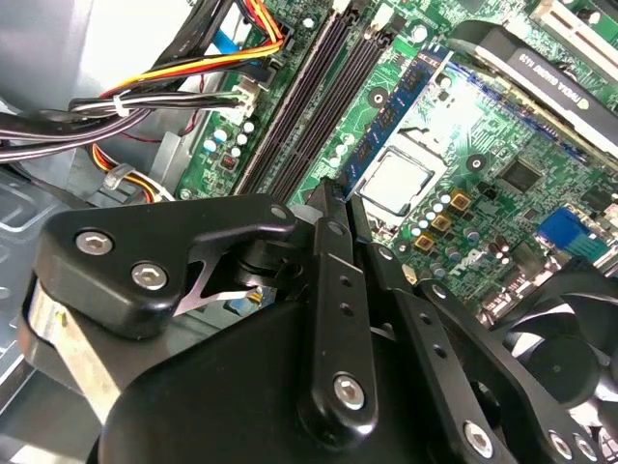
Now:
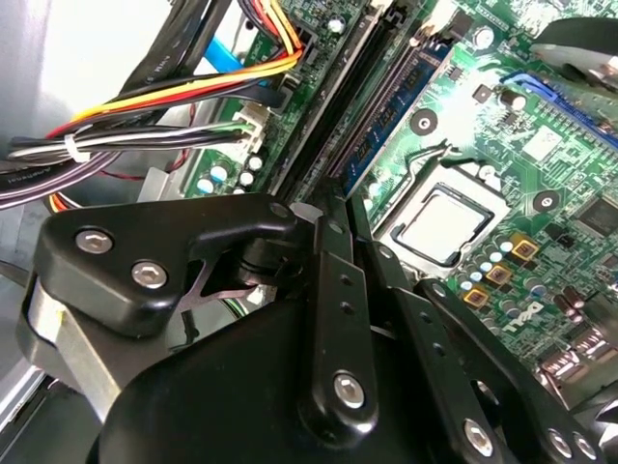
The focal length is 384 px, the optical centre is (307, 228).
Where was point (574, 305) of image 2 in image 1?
[501, 250]
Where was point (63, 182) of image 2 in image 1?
[107, 131]
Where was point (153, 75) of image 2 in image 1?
[177, 54]
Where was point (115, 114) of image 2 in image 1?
[148, 81]
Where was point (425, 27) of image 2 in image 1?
[373, 25]
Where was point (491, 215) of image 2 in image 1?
[433, 172]
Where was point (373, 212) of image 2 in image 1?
[341, 168]
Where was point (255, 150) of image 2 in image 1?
[248, 115]
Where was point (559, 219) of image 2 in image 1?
[487, 178]
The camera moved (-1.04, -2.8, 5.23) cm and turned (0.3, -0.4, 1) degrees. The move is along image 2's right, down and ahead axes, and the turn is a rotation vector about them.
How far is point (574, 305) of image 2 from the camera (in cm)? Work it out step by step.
Match in image 1: (501, 250)
Lens distortion: small
Without the rotation = (501, 250) rotated by (-0.3, 0.4, -1) degrees = (505, 249)
Disparity in x = 505 − 574 = -69 px
Pixels from centre = 505 − 307 = 198 px
Depth = (focal length × move right − pixels from centre × move ahead) / disparity = (384 × (-1.04) − 198 × 5.23) / (-69) = (-399.36 − 1035.54) / (-69) = -1434.9 / (-69) = 20.8 cm
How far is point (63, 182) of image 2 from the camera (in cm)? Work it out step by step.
Match in image 1: (107, 131)
Lens distortion: small
Without the rotation = (107, 131) rotated by (-0.3, 0.4, -1) degrees = (109, 137)
Disparity in x = 109 − 63 = 46 px
Pixels from centre = 109 − 307 = -198 px
Depth = (focal length × move right − pixels from centre × move ahead) / disparity = (384 × (-1.04) − (-198) × 5.23) / 46 = (-399.36 − (-1035.54)) / 46 = 636.18 / 46 = 13.8 cm
